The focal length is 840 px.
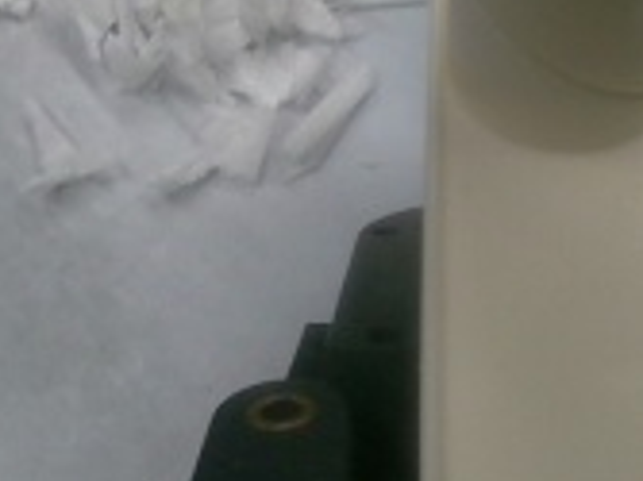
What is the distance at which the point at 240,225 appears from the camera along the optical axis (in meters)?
0.187

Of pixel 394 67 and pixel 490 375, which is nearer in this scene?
pixel 490 375

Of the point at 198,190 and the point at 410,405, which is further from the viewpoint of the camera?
the point at 198,190

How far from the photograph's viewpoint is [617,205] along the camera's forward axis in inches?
3.40

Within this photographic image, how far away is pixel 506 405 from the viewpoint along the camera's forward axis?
0.074 m

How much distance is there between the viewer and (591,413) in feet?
0.234

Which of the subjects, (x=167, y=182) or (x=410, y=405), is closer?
(x=410, y=405)

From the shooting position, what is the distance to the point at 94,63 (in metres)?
0.219

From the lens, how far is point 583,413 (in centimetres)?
7.2

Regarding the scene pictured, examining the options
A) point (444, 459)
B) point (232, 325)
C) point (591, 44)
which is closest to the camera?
point (444, 459)

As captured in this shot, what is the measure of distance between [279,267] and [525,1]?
0.099 metres

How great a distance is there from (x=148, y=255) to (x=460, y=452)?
0.409 ft

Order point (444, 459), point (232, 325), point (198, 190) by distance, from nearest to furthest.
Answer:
1. point (444, 459)
2. point (232, 325)
3. point (198, 190)

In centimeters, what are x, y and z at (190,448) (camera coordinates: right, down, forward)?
(-2.3, 3.8, 16.0)

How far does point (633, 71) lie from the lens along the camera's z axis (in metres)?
0.094

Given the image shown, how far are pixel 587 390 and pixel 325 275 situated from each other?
0.107m

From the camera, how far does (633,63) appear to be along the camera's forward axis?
9.3 cm

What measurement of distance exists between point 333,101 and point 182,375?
0.076m

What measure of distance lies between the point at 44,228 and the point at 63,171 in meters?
0.016

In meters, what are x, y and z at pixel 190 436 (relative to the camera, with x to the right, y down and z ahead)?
(-0.023, 0.037, 0.161)

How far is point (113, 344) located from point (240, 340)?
25 mm

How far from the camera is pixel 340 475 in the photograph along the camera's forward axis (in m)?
0.066

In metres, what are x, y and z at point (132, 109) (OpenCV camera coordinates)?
(-0.043, -0.031, 0.209)
